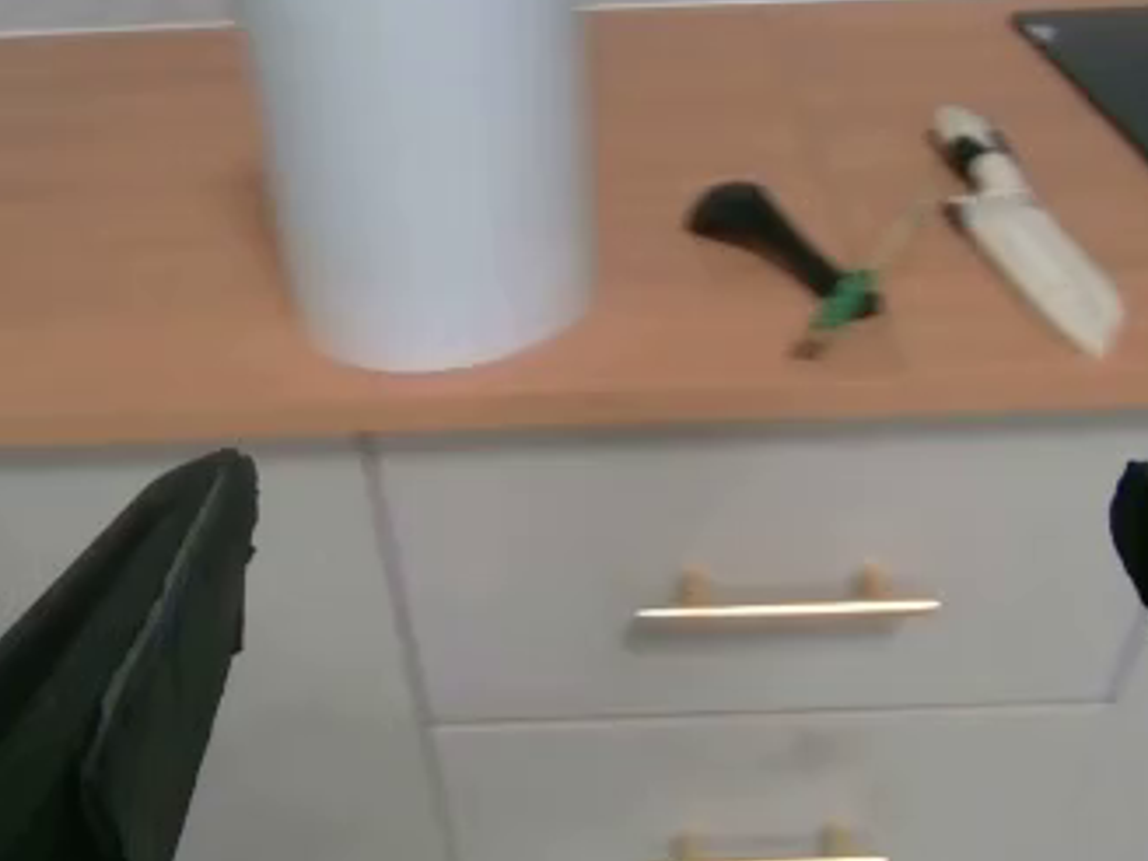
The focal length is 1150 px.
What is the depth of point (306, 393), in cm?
43.5
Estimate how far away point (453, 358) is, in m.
0.441
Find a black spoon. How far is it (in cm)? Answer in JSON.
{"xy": [761, 236], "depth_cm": 50.4}
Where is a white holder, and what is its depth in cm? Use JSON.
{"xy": [397, 120], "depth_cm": 38.5}
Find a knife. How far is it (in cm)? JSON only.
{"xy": [1027, 236], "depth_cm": 50.3}
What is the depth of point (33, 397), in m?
0.439
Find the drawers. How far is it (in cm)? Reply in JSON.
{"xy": [789, 607], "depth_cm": 51.3}
